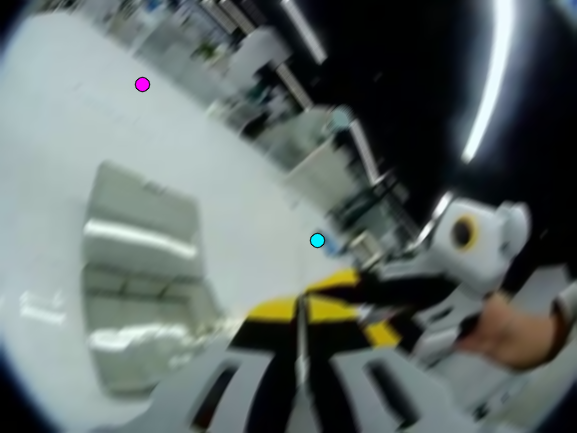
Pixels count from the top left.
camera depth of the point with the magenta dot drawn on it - 50.5 cm.
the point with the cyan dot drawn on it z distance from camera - 104.3 cm.
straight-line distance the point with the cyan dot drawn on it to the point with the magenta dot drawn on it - 102.8 cm.
